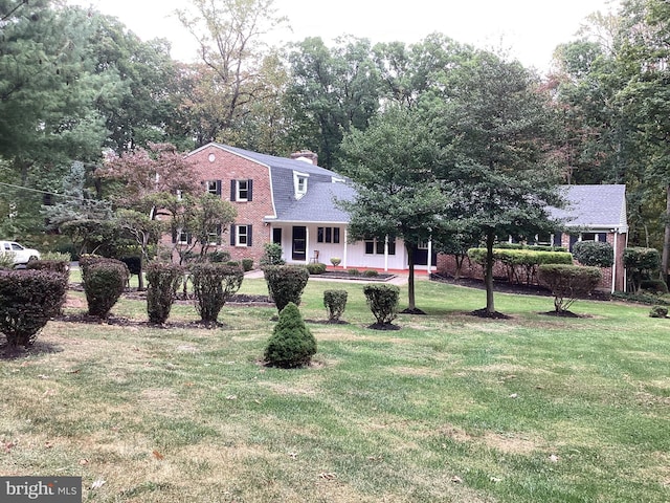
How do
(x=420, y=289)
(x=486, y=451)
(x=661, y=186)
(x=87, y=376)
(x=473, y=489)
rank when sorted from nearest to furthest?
1. (x=473, y=489)
2. (x=486, y=451)
3. (x=87, y=376)
4. (x=420, y=289)
5. (x=661, y=186)

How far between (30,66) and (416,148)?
8.51 metres

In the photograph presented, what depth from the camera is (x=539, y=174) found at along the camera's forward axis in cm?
1307

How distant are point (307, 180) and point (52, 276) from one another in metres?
24.1

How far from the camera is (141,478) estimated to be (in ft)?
10.8

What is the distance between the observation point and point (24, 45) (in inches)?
338

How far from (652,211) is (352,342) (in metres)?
29.4

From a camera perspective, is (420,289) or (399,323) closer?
(399,323)

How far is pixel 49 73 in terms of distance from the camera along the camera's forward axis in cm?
891

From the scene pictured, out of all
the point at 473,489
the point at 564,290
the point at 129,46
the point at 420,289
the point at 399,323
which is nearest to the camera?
the point at 473,489

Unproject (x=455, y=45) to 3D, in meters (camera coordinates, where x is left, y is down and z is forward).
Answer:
(-9.21, -15.66, 39.28)

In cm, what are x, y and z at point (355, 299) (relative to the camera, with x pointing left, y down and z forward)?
(-65, 151, 1638)

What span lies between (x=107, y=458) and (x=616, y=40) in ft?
98.8

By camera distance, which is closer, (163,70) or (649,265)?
(649,265)

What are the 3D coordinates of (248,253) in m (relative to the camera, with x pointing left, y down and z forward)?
(4.58, 0.08, 27.36)

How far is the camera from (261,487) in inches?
129

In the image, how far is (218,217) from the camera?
1412 cm

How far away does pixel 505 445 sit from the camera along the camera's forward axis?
439 centimetres

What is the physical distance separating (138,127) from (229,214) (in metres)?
27.1

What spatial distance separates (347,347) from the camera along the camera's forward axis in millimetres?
8328

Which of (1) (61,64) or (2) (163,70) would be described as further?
(2) (163,70)

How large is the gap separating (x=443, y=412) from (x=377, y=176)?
9.19 meters

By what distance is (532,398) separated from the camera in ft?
19.4
